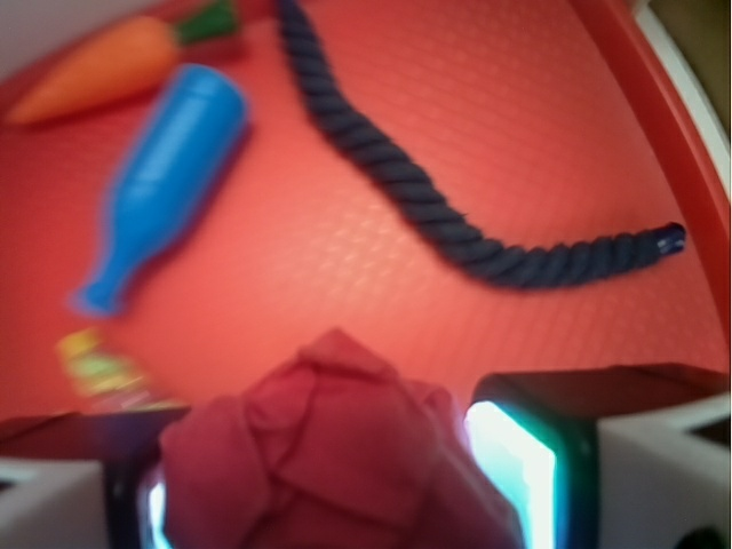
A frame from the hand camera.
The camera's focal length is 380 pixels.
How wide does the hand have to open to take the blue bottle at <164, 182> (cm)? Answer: about 3.4 cm
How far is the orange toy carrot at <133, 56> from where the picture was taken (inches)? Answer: about 6.5 in
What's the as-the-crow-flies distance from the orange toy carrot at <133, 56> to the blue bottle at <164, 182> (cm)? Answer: about 6.9 cm
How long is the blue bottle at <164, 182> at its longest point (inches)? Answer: about 4.5 in
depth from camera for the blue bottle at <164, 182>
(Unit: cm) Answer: about 15.1 cm
